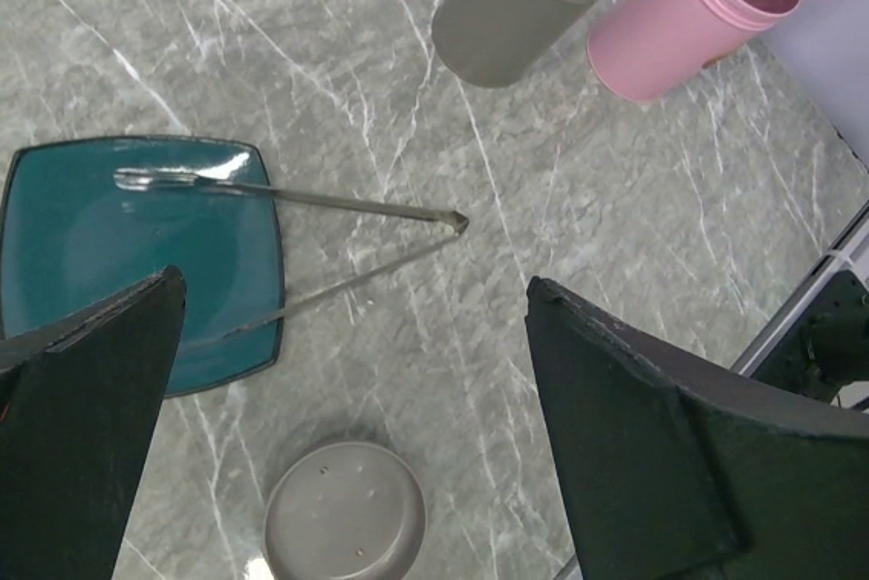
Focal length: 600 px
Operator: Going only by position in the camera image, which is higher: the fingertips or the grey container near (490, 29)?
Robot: The grey container near (490, 29) is higher in the camera image.
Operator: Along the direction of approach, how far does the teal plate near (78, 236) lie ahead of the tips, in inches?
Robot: 6.6 inches from the fingertips.
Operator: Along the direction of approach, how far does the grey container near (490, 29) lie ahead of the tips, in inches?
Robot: 14.0 inches from the fingertips.
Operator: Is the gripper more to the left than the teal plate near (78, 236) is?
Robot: No.
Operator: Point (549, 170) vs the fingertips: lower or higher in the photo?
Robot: Point (549, 170) is higher in the photo.
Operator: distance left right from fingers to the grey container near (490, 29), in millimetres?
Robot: 95 millimetres to the right, roughly.
